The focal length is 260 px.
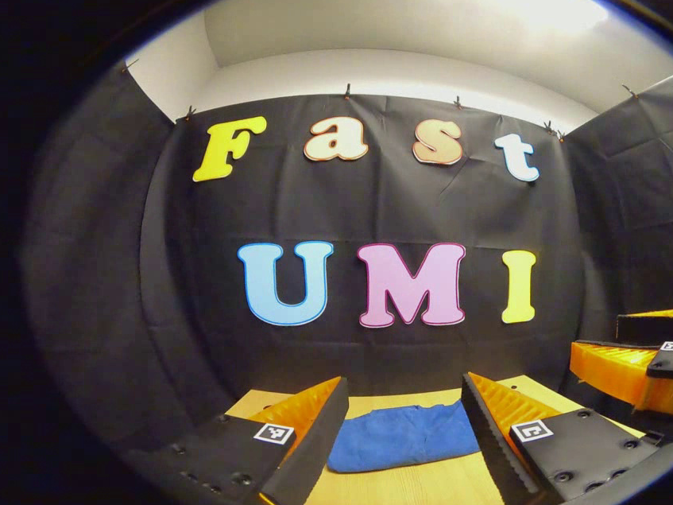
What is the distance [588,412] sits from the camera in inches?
1.43

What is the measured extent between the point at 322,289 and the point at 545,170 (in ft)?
3.709

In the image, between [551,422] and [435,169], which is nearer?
[551,422]

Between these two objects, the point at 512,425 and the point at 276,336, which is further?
the point at 276,336

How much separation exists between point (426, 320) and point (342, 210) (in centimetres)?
52.1

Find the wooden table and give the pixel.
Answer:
[410,499]

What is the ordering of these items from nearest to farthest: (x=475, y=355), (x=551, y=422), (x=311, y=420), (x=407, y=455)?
(x=551, y=422) → (x=311, y=420) → (x=407, y=455) → (x=475, y=355)

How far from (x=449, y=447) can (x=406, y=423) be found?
0.164 meters

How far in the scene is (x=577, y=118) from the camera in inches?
31.99

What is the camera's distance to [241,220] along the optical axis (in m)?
0.936

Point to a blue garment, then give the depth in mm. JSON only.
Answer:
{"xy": [402, 437], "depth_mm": 476}

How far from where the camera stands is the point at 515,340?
0.728m

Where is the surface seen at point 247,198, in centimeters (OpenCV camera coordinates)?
(-36.0, -23.9, 94.6)

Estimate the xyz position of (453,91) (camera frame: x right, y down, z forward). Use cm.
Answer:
(50.1, -93.8, 93.8)

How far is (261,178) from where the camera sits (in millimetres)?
950

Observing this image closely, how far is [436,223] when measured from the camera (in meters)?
0.829

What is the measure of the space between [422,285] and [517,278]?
0.377 metres

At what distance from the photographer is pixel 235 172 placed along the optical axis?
971 millimetres

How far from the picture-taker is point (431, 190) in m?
0.852
